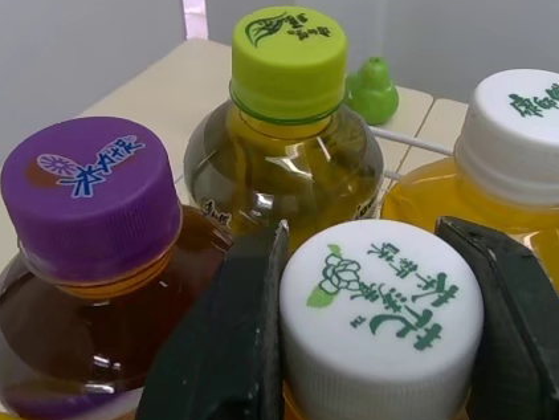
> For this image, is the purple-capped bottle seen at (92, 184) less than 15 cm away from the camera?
yes
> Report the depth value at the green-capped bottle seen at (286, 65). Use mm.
Around 126 mm.
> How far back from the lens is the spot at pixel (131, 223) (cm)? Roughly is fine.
10 cm, roughly.
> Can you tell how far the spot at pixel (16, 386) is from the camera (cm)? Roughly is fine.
12 cm from the camera.
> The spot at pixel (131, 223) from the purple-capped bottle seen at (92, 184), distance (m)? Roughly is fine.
Looks like 0.01 m.
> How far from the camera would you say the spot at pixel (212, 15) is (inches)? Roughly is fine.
Maybe 36 in.
